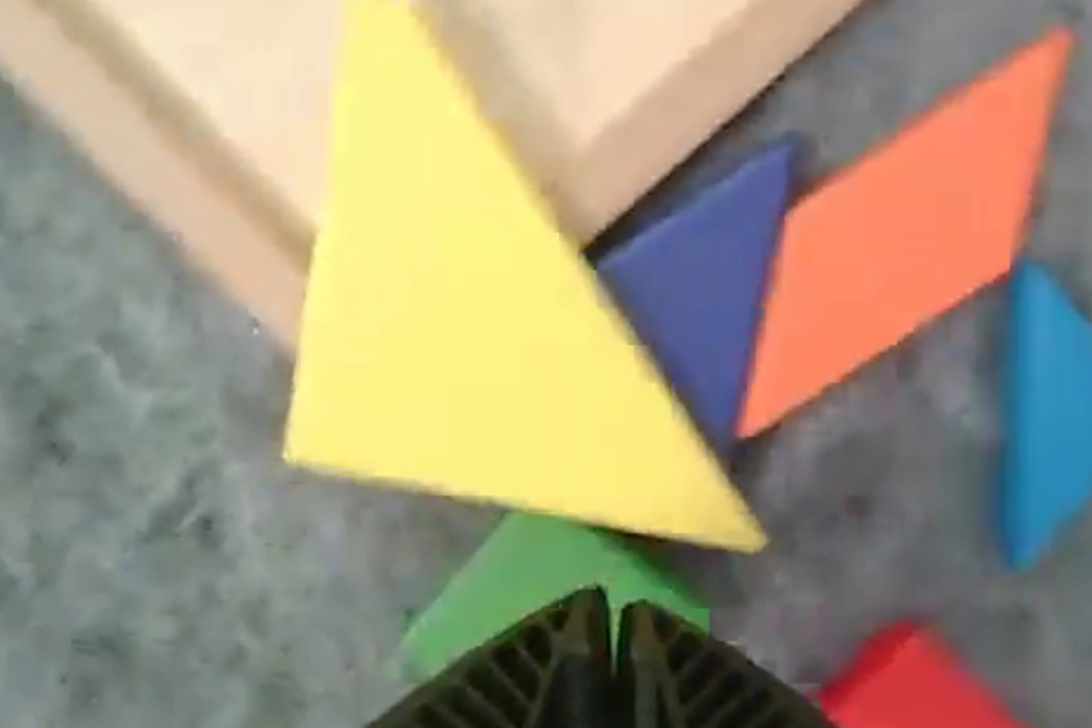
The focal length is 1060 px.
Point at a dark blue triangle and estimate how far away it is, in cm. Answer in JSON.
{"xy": [708, 280], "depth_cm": 15.4}
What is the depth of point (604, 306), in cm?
14.3
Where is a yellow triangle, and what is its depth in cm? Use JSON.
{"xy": [473, 341], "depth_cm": 14.0}
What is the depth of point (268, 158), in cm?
14.9
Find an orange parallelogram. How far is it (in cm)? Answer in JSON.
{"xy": [907, 226], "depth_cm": 15.5}
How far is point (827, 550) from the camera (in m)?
0.174
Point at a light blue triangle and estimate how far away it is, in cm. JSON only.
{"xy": [1060, 409], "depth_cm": 16.4}
